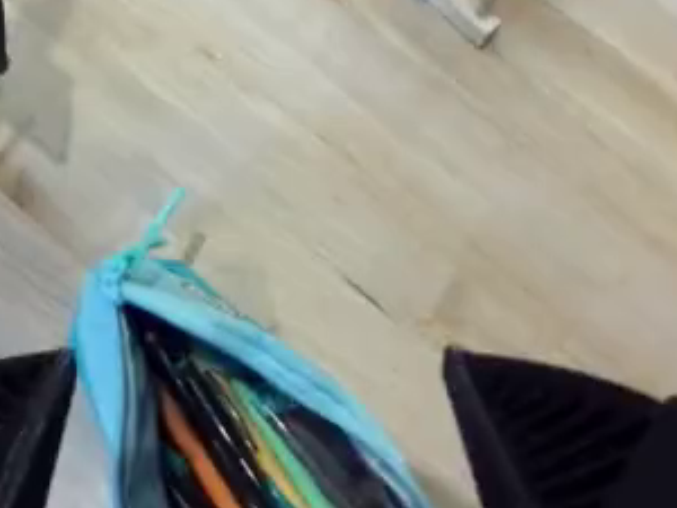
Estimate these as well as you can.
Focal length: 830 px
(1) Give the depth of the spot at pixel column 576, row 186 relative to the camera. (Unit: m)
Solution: 0.507 m
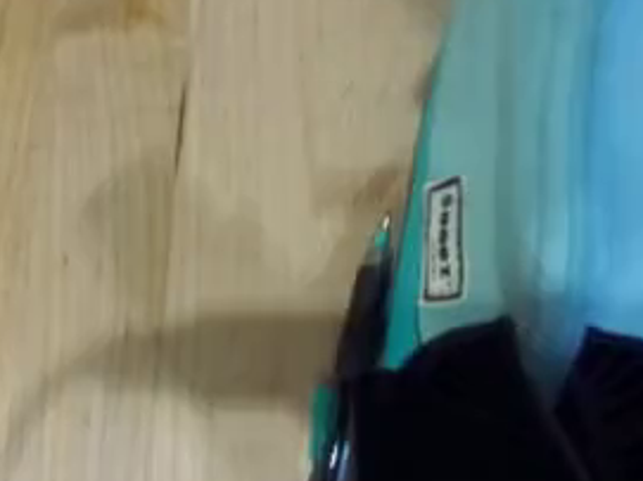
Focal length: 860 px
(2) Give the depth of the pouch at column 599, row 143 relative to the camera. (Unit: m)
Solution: 0.180 m
